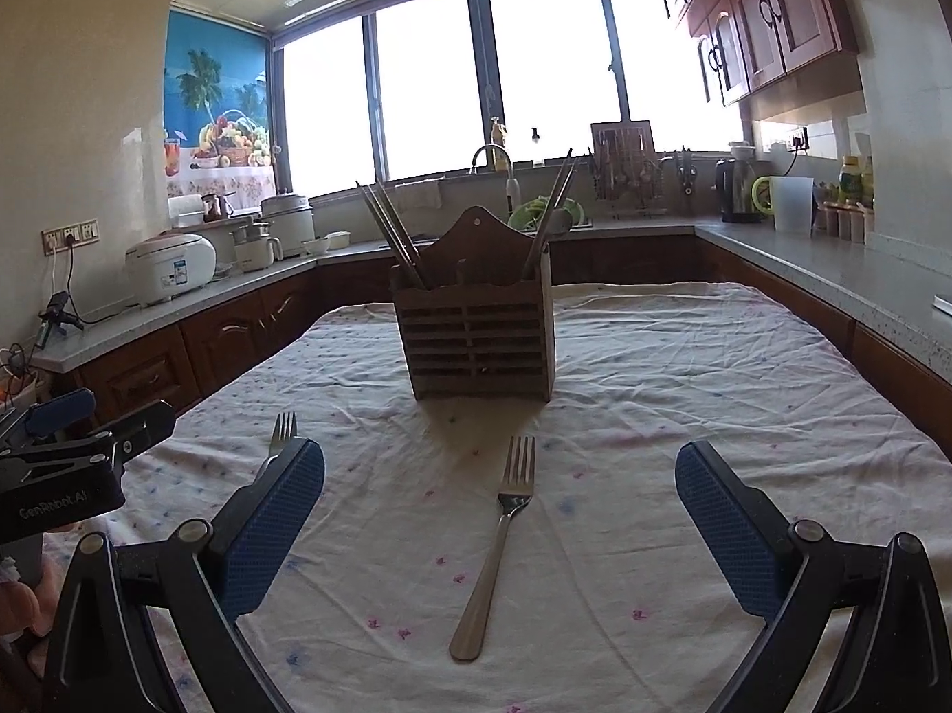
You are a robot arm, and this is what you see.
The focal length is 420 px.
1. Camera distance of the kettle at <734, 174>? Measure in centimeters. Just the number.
123.7
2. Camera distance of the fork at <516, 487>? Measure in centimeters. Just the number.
27.7
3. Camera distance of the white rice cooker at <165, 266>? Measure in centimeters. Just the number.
107.1
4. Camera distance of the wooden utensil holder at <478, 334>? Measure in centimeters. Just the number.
39.7
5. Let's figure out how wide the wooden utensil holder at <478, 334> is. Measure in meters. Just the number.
0.152
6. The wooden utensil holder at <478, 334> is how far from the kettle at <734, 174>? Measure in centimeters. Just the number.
129.2
